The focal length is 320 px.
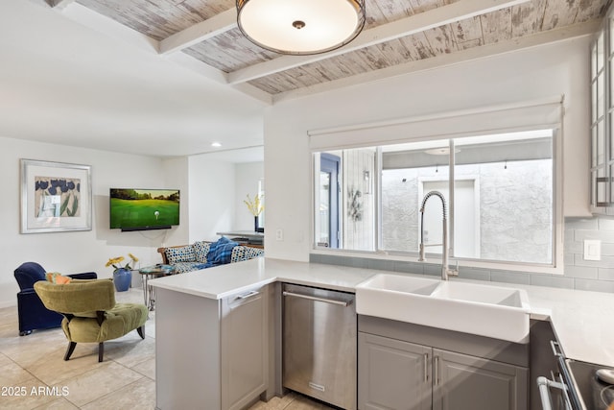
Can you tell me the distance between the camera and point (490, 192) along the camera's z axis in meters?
2.21

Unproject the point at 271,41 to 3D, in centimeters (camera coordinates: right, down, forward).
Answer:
(-15, -67, 131)

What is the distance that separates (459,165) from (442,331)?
118 centimetres

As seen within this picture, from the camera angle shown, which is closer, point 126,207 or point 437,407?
point 437,407

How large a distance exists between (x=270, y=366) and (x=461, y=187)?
5.98 ft

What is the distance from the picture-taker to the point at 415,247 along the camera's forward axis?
2471 mm

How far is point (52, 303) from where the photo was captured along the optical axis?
8.78 ft

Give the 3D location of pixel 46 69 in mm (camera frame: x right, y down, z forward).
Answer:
(-1798, -934, 2201)

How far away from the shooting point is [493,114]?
2023 mm

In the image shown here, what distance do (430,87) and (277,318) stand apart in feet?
6.32

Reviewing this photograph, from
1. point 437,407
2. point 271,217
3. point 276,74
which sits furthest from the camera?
point 271,217

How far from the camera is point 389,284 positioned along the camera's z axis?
86.2 inches

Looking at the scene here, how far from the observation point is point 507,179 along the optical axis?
2158mm

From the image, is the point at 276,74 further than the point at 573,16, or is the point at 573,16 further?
the point at 276,74

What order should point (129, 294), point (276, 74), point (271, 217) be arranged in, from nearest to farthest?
1. point (276, 74)
2. point (271, 217)
3. point (129, 294)

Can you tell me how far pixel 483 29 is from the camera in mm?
1856

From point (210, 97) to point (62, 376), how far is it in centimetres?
260

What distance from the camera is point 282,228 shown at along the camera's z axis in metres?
2.94

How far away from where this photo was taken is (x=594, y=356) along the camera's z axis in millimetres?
1051

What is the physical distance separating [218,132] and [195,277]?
249cm

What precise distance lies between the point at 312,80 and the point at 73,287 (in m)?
2.59

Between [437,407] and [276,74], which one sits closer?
[437,407]

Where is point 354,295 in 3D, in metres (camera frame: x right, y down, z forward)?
(0.29, 0.54, 1.92)
